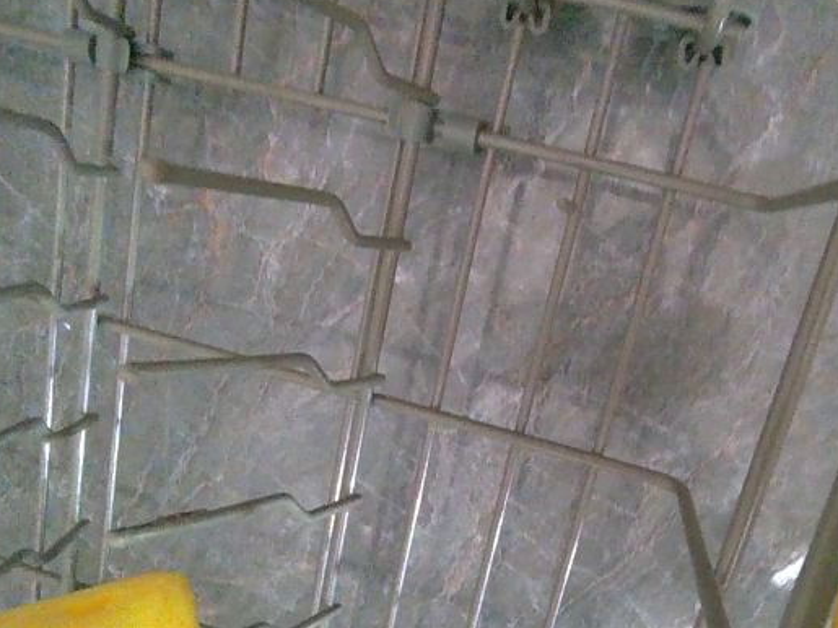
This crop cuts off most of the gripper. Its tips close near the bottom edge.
The gripper should point straight at the dish rack at (464,134). How far must it move in each in-plane direction? Give it in cm.
Answer: left: 1.5 cm, then up: 5.1 cm
